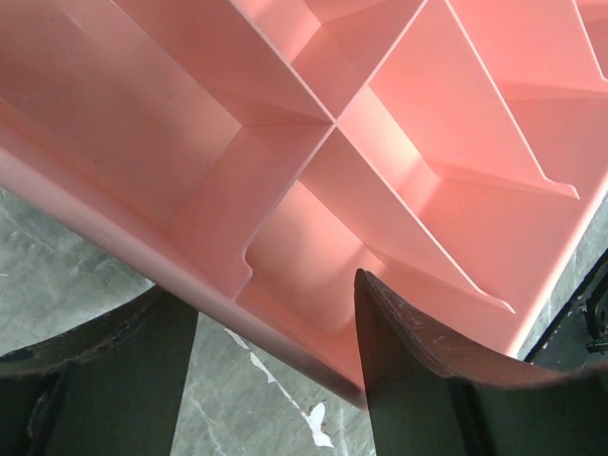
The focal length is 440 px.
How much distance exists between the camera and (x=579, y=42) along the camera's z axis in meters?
0.176

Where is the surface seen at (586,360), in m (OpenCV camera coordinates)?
(0.256, 0.120, 0.398)

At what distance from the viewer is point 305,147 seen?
0.129 metres

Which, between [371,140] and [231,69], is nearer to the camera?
[231,69]

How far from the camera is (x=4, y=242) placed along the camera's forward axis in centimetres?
14.6

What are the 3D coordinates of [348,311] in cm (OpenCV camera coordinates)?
(2.2, 4.2, 21.9)

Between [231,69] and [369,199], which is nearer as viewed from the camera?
[231,69]

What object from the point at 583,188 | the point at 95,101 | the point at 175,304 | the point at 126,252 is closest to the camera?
the point at 126,252

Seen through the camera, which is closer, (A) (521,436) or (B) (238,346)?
(A) (521,436)

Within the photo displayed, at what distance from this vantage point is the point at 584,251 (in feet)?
1.201

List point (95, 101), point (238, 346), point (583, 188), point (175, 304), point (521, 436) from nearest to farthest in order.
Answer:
point (521, 436) → point (175, 304) → point (95, 101) → point (583, 188) → point (238, 346)

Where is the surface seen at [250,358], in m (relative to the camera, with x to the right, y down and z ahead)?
(-0.026, 0.063, 0.209)

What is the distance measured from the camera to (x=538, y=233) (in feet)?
0.593

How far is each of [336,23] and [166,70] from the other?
0.222 ft

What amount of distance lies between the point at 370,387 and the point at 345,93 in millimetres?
86

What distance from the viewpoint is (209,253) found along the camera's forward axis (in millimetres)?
128

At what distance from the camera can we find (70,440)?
0.209 ft

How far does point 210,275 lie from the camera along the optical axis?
4.67 inches

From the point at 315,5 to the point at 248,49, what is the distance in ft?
0.221

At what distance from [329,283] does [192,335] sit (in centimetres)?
8.6

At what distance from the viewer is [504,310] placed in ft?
0.559

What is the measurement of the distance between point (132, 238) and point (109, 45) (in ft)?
0.303

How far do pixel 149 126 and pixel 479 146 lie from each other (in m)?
0.137
